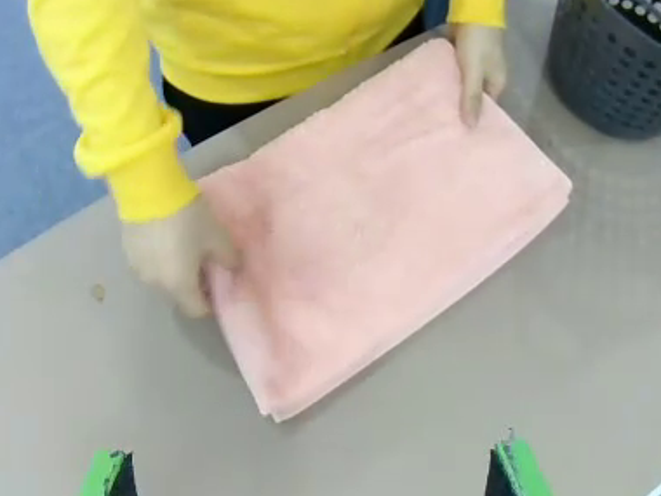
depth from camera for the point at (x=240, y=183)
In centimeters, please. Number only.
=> 65.7
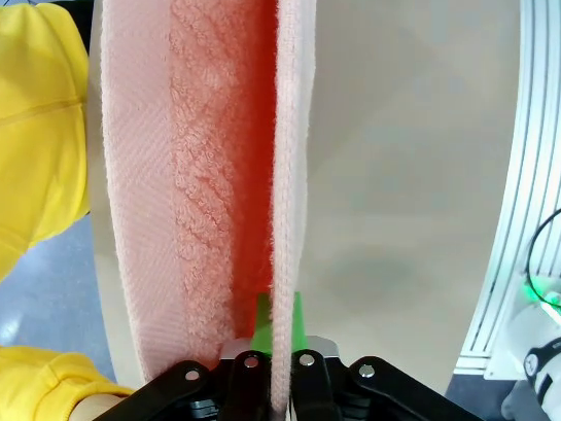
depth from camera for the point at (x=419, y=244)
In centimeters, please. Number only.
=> 46.7
